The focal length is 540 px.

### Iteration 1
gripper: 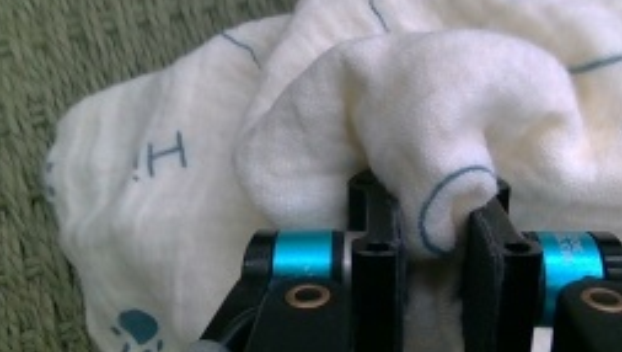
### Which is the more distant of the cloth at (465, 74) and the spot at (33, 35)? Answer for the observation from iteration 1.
spot at (33, 35)


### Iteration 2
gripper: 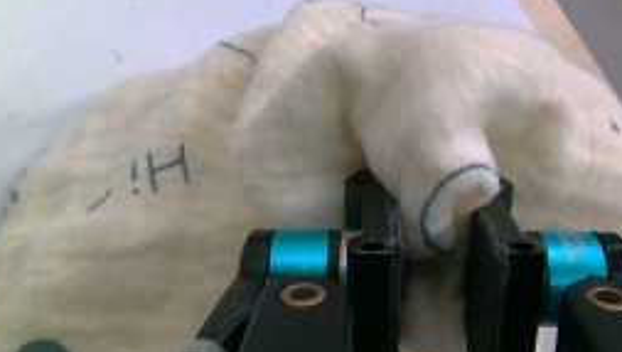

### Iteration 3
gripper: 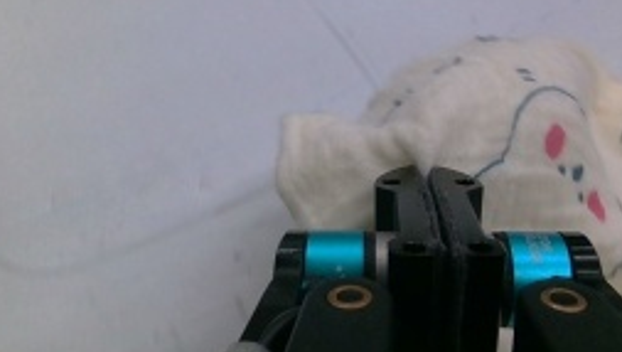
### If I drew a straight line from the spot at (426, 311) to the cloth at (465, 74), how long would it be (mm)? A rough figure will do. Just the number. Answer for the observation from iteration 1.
42


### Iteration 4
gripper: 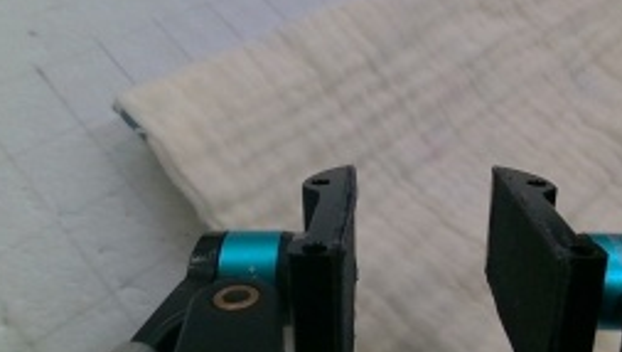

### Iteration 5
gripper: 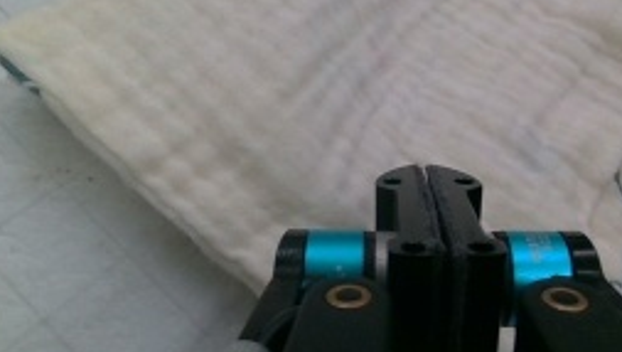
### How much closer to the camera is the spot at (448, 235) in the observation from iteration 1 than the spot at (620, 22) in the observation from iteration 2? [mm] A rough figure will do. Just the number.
2156

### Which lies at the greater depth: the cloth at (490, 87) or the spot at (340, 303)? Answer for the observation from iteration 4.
cloth at (490, 87)

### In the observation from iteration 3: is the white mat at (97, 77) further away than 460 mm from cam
No

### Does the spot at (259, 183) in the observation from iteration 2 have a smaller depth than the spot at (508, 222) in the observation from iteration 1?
No

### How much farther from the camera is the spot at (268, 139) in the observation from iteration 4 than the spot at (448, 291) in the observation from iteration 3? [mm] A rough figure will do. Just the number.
86

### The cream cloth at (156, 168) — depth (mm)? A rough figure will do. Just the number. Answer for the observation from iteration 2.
125

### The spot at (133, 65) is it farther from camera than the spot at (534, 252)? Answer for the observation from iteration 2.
Yes

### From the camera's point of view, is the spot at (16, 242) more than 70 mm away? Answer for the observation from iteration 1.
Yes

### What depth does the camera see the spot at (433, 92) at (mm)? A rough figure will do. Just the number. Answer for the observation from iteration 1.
89

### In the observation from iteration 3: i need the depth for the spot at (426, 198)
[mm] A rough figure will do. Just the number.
102

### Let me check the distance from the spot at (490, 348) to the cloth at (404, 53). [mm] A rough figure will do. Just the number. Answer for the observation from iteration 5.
102

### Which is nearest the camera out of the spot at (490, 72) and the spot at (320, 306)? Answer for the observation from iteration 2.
spot at (320, 306)

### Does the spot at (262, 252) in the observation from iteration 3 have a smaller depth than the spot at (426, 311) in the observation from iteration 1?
No

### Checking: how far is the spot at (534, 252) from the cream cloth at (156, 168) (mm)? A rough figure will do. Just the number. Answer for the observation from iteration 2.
85

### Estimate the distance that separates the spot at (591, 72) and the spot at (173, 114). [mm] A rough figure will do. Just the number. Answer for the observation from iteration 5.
127

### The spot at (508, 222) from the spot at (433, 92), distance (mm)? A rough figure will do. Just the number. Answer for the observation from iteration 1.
25

